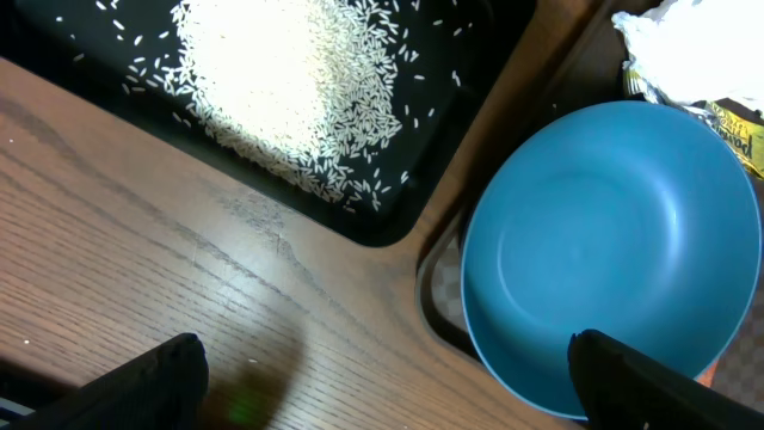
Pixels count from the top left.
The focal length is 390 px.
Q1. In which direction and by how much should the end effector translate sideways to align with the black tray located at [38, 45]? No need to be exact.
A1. 20 centimeters to the left

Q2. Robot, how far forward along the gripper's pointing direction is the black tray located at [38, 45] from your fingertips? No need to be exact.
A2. 17 centimeters

